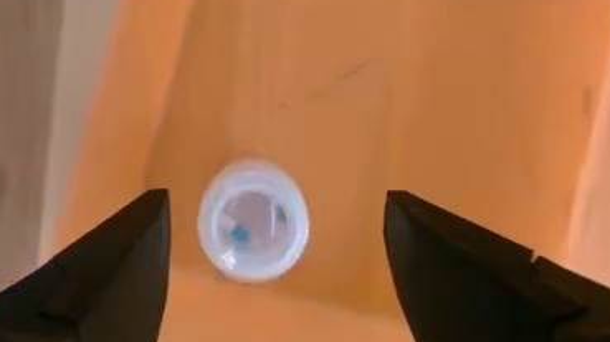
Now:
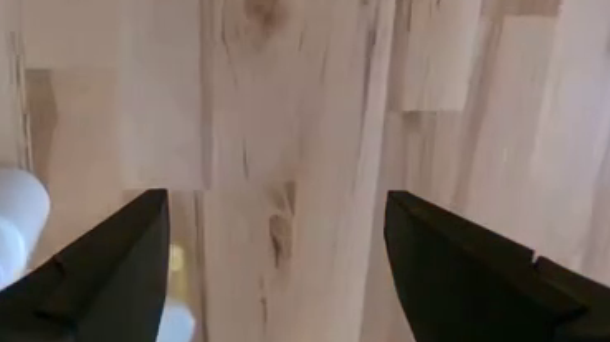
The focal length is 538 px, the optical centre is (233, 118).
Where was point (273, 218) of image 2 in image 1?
out of view
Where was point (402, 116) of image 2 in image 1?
out of view
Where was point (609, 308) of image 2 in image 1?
on the gripper
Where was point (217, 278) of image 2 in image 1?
out of view
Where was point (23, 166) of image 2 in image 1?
out of view
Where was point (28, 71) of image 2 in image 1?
out of view
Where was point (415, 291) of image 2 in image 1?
on the gripper
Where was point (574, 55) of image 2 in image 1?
out of view
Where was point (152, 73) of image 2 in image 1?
out of view
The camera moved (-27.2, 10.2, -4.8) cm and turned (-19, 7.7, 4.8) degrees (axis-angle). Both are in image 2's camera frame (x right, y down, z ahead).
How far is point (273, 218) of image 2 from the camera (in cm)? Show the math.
Same point in image 1: out of view, so can't triangulate
Depth ≈ 28.0 cm
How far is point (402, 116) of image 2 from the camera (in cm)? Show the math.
Same point in image 1: out of view, so can't triangulate
Depth ≈ 27.4 cm
